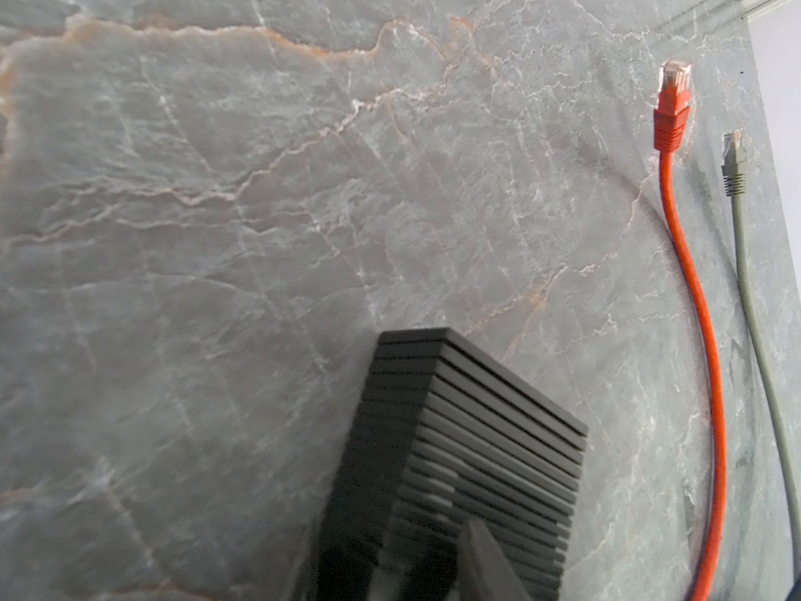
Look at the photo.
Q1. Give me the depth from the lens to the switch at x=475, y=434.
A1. It's about 10.2 cm away.

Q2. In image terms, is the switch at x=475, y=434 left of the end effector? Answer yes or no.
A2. no

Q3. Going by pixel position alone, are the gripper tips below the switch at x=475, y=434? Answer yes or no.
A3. Yes.

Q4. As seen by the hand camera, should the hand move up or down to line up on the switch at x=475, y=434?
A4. Looks like up.

